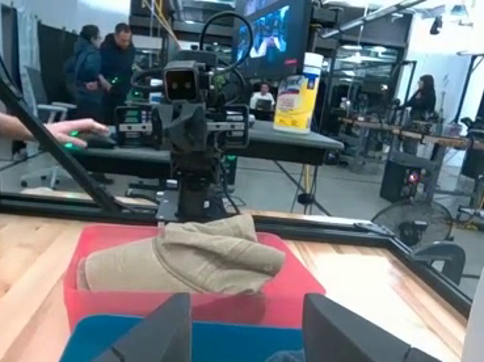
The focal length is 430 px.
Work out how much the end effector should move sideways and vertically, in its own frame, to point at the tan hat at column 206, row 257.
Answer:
2 cm to the left, then 12 cm down.
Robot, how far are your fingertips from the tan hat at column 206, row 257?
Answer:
33 cm.
